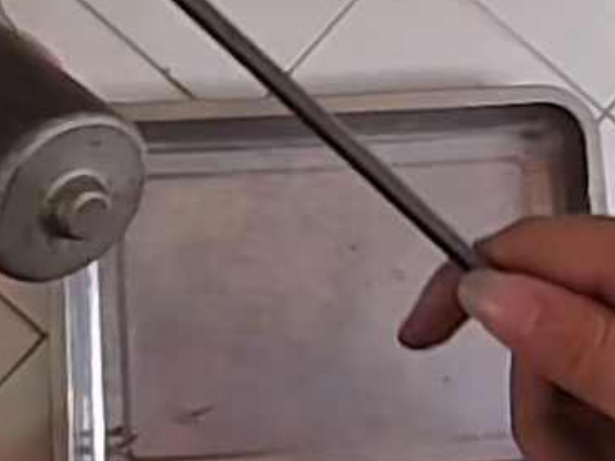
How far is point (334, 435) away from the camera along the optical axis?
0.81 m

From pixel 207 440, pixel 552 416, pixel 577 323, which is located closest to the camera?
pixel 577 323

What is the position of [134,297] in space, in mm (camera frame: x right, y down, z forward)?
(-123, 47, 819)

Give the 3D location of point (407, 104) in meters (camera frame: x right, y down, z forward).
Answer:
(0.073, -0.093, 0.839)

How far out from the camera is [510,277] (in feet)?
0.96

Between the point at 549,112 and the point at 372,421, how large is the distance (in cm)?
25.3

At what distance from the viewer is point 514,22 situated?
0.87 m

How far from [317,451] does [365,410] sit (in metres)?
0.04

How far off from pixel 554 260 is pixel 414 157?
54.7 cm

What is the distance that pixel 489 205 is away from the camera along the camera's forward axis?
0.84m

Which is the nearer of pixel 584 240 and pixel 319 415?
pixel 584 240

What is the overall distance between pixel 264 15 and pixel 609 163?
274 millimetres

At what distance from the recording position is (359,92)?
846 mm

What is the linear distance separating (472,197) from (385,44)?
129mm

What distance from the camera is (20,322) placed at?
2.662ft

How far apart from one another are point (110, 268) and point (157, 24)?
0.18 meters

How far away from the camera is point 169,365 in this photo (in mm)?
819

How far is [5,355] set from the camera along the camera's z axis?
809 mm

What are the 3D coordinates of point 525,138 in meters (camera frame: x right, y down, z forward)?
(0.158, -0.066, 0.828)

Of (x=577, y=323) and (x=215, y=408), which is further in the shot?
(x=215, y=408)

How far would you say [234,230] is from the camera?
0.83 metres

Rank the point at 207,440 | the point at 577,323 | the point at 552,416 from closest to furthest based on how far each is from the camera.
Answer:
the point at 577,323 < the point at 552,416 < the point at 207,440
